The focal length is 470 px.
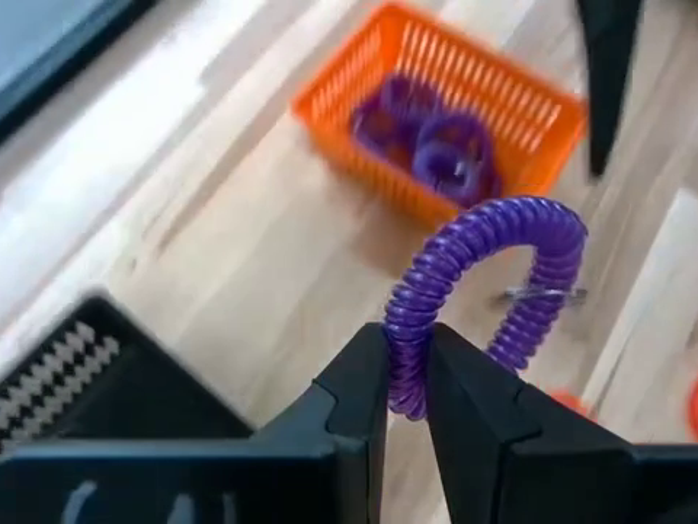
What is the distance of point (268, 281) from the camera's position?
30.2 centimetres

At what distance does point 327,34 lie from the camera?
372 millimetres

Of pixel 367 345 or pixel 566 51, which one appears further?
pixel 566 51

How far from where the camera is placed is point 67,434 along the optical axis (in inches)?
10.56

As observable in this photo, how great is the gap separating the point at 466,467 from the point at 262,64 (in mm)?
350

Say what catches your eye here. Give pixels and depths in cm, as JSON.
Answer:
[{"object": "black basket", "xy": [38, 401], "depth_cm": 25.1}, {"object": "orange basket", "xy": [441, 120], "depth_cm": 30.0}, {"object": "purple spring keychain", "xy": [483, 277], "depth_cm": 30.4}]

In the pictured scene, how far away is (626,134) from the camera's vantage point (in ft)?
1.128

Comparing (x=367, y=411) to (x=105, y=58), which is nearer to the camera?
(x=367, y=411)

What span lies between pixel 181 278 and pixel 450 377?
254 mm

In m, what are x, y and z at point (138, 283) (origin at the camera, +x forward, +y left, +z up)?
(0.301, 0.132, -0.013)

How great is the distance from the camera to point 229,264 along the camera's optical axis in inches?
12.04

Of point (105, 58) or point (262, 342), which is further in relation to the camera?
point (105, 58)

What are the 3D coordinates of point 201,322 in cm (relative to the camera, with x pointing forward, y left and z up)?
(29.3, 9.0, -3.7)

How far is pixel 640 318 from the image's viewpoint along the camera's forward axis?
0.296 m

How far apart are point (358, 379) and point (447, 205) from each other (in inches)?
7.71

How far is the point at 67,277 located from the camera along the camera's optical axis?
0.301 meters

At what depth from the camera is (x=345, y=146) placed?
27.1 centimetres

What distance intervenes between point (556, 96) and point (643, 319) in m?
0.153
